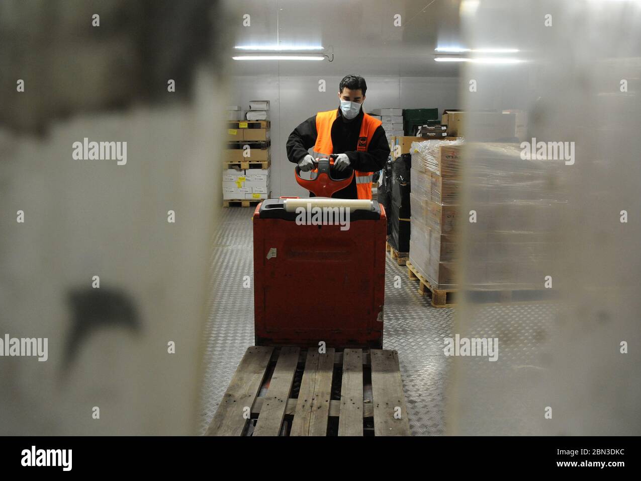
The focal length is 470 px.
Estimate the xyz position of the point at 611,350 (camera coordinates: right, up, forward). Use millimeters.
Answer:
(928, -351, 1500)

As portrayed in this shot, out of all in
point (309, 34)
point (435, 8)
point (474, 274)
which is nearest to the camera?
point (474, 274)

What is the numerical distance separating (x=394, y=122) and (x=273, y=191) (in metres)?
3.10

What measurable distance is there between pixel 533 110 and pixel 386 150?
1701 mm

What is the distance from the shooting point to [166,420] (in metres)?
1.05

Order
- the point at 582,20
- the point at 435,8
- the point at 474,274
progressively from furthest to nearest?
the point at 435,8 > the point at 474,274 > the point at 582,20

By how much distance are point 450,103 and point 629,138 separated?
10612 millimetres

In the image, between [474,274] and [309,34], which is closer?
[474,274]

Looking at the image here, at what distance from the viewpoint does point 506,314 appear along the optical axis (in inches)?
73.6

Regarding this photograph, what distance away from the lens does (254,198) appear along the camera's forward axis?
9.37 meters

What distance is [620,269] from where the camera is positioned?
1.45 meters

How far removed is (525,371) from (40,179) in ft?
5.10

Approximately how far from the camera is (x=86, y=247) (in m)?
0.92

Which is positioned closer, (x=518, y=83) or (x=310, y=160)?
(x=518, y=83)

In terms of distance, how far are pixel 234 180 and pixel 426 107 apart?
5.00 meters

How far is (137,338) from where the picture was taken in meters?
0.97

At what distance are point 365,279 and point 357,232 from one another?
0.26 meters

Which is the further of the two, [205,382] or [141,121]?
[205,382]

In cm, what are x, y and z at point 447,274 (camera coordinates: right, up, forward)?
(104, -28, 386)

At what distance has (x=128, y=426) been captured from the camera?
1025 millimetres

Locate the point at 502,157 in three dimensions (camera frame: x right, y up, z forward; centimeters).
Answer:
(79, 36, 204)

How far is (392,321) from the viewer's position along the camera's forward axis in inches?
146

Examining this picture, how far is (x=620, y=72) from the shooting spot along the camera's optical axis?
1.36 metres
